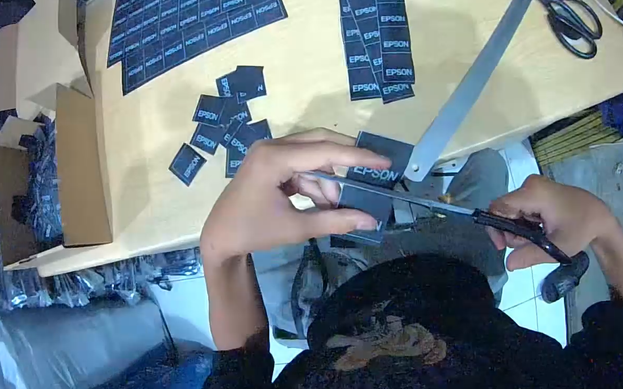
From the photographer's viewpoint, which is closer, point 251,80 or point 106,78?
point 251,80

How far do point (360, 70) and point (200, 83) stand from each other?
0.223m

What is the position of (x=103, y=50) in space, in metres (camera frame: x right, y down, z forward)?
(-0.395, -0.264, 0.469)

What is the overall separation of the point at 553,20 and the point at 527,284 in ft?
3.400

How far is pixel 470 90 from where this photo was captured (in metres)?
0.341

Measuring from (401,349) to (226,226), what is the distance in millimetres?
239

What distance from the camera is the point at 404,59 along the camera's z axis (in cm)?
36.2

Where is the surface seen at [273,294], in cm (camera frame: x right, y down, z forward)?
(-7.2, 19.5, 60.1)

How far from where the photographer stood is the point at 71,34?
1.367ft

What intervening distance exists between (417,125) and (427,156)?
0.125ft

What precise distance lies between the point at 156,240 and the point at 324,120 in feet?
0.948

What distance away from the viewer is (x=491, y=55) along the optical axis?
336 mm

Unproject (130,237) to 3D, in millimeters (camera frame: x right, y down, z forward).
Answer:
(-273, 71, 430)

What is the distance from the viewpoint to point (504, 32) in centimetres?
33.2

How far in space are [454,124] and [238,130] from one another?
26.7 centimetres

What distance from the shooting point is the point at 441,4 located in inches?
13.87

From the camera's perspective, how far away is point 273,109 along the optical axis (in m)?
0.391

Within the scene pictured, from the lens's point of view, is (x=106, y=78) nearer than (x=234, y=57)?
No

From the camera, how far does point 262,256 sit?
0.674 metres

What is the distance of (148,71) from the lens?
43.7 centimetres
